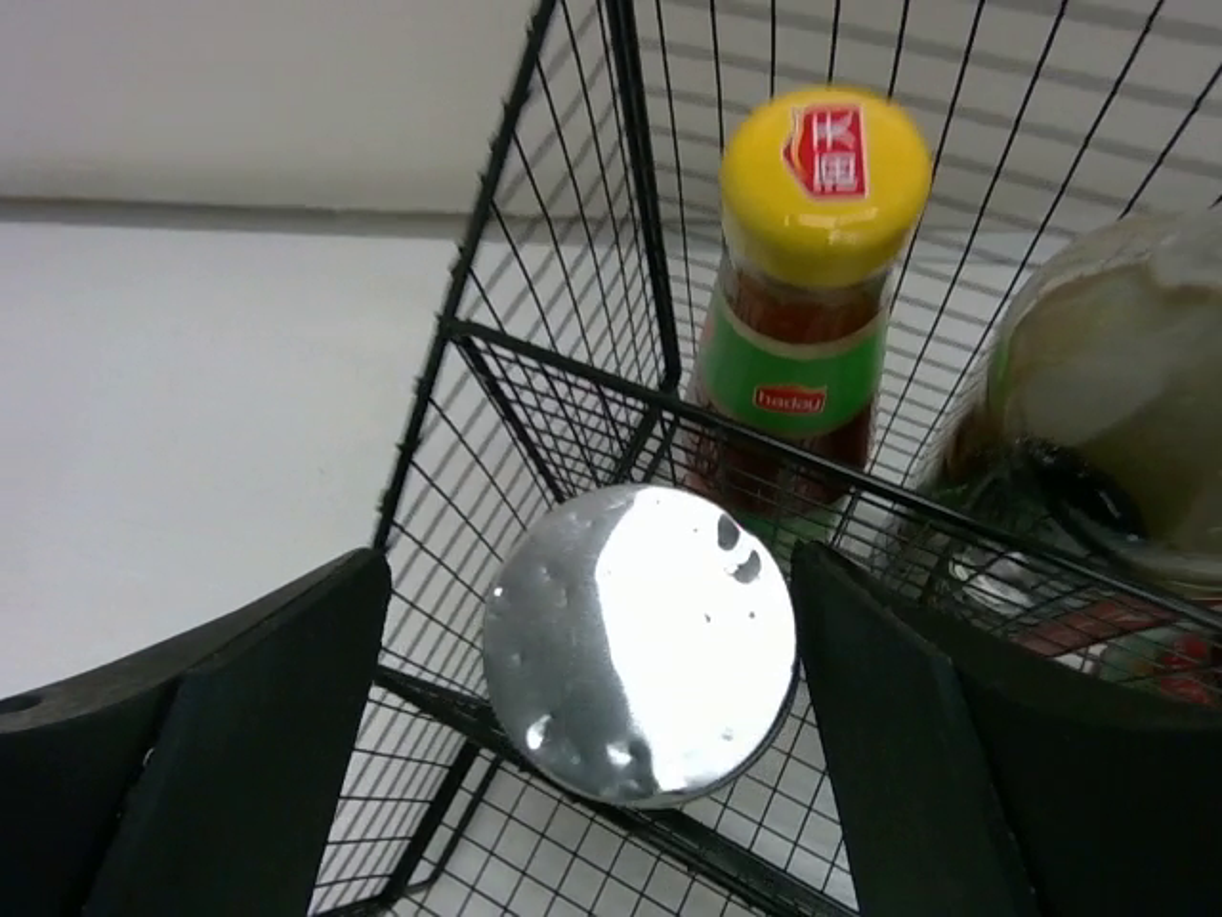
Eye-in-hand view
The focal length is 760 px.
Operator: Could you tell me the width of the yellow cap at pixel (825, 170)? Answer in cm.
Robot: 3.2 centimeters.
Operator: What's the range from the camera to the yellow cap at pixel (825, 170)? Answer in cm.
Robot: 11.7 centimeters.
